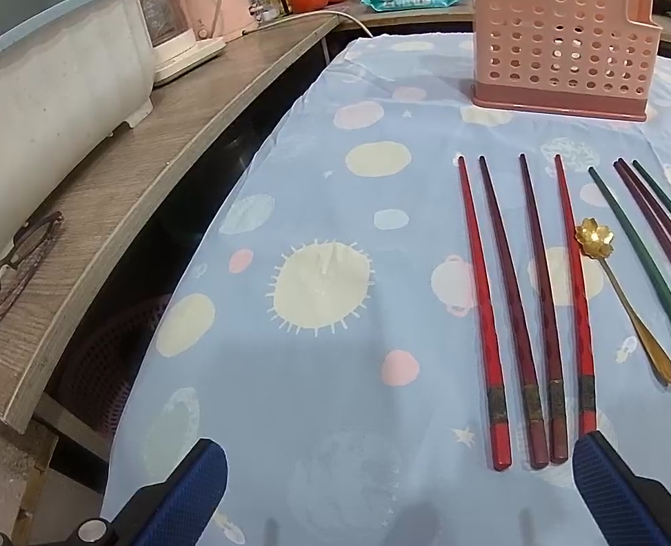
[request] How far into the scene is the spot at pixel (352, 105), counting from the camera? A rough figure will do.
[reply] about 42 cm
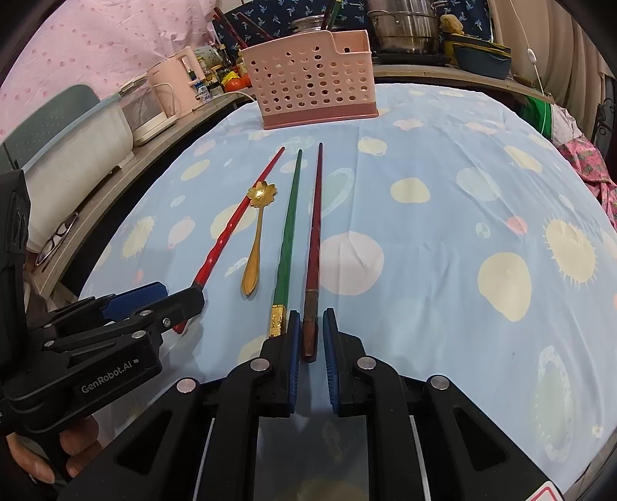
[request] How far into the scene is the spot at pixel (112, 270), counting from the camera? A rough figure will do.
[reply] about 22 cm
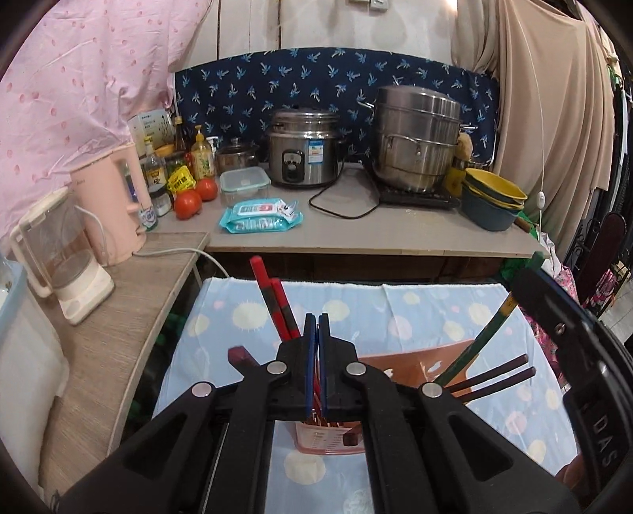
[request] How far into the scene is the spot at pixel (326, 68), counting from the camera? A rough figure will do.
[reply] about 74 cm
